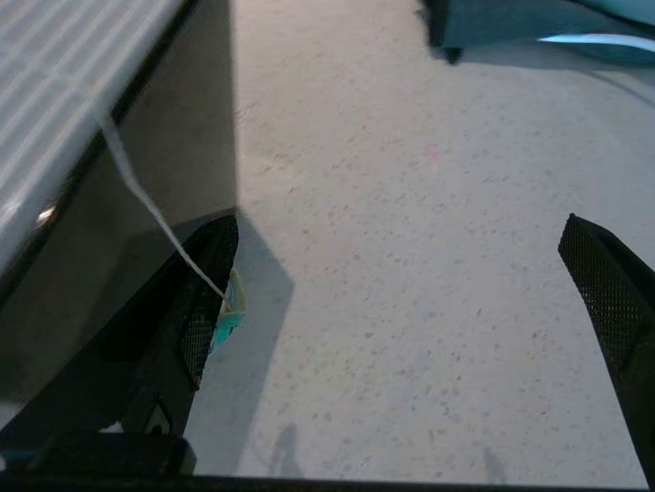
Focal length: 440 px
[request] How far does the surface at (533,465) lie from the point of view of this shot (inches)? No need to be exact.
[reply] Looks like 9 inches.
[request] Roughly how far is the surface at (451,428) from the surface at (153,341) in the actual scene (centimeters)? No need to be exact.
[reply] Just about 20 centimeters.
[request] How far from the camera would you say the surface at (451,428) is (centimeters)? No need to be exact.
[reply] 23 centimeters, roughly.
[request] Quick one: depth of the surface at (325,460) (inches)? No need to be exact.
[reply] Approximately 9 inches.
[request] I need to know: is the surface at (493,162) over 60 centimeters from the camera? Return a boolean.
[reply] False
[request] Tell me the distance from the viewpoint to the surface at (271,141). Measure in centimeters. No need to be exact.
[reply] Roughly 29 centimeters from the viewpoint.
